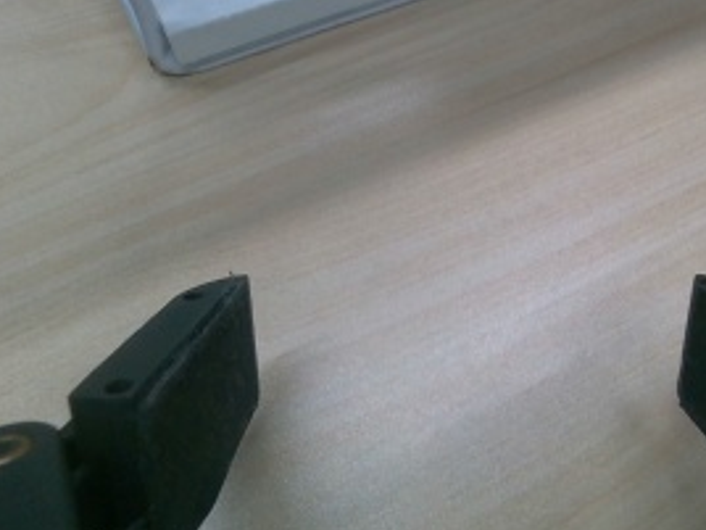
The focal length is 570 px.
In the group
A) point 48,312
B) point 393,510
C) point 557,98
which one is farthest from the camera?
point 557,98

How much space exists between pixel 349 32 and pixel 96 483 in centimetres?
13.4

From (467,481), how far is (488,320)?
0.032 metres

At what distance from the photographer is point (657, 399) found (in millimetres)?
106

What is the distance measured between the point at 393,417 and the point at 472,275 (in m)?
0.035

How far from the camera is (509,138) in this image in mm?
140

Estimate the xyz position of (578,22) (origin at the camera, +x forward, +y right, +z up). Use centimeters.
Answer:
(16.0, 6.5, 7.0)

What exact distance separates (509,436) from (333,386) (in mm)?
35

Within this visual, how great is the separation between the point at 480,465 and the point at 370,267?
1.83 inches

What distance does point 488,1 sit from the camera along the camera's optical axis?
0.545 feet

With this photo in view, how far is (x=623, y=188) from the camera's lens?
0.131 m

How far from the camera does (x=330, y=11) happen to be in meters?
0.153

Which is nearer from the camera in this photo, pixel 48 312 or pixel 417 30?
pixel 48 312

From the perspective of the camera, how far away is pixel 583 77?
0.149 m

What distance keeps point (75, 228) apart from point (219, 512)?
0.233ft

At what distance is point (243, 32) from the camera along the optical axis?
14.7cm

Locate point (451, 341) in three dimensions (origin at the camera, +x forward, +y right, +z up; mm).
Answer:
(114, 20, -15)

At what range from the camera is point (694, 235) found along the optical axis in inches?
4.85

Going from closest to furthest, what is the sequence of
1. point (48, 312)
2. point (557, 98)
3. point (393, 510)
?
point (393, 510) < point (48, 312) < point (557, 98)

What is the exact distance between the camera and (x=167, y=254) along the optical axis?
128 millimetres

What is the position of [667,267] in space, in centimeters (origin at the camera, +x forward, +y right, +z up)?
(12.0, 7.0, -0.1)

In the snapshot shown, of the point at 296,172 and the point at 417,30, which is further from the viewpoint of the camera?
the point at 417,30
